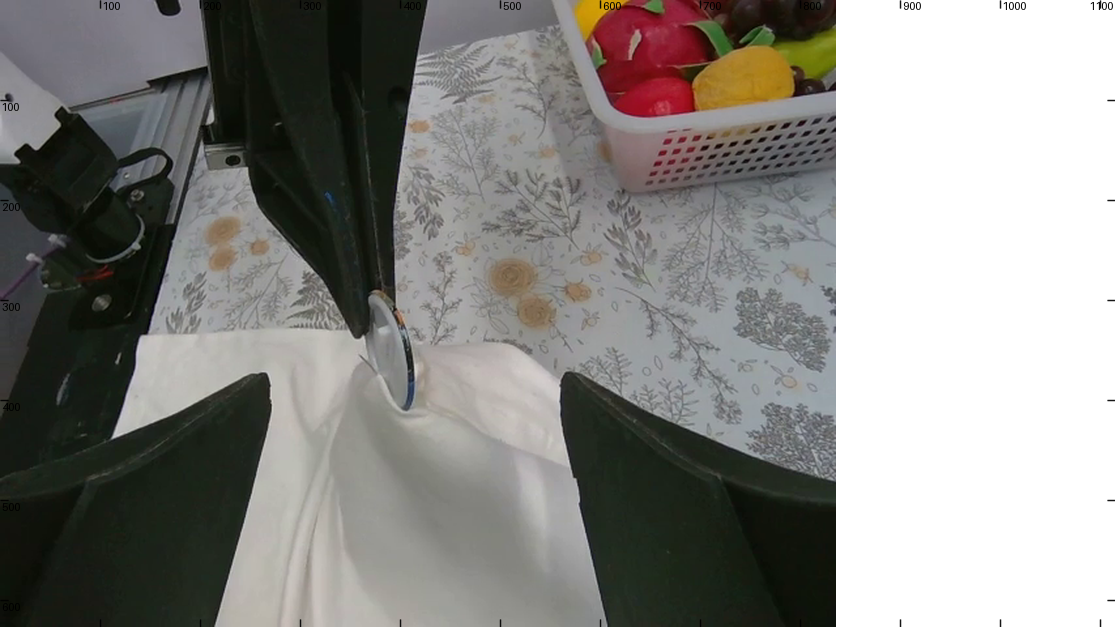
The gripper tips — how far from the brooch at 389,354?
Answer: 0.025 m
